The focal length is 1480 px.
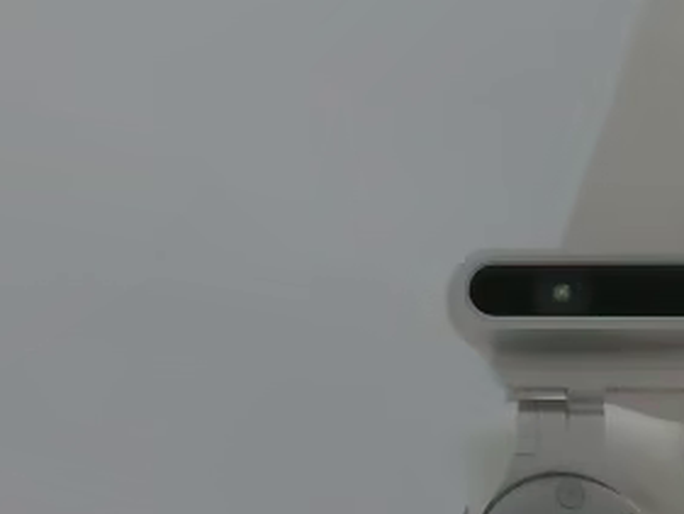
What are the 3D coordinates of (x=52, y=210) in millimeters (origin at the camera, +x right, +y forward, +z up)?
(-182, 923, 29)

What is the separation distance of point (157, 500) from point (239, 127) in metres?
0.236

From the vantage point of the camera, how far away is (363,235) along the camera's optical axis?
0.906m

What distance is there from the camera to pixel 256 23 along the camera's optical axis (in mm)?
914

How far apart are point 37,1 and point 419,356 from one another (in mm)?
327

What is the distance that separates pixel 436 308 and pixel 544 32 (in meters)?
0.179

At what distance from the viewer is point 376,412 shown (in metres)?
0.904

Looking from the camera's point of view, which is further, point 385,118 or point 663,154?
point 663,154

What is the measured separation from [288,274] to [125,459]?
0.501ft

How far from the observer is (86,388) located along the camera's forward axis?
918 millimetres

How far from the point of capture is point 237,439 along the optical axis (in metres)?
0.910

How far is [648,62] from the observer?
1946mm

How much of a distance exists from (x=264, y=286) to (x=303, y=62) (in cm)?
14.1

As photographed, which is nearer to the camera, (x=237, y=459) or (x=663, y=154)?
(x=237, y=459)

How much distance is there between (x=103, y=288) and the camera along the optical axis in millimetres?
919

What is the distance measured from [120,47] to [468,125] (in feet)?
0.730

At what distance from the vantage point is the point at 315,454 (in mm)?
906

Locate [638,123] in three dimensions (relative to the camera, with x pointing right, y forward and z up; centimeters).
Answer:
(38.7, 194.7, 17.5)

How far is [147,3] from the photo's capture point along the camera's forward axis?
0.920 meters

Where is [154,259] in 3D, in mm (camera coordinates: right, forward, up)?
(-117, 917, -2)

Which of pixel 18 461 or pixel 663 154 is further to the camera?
pixel 663 154
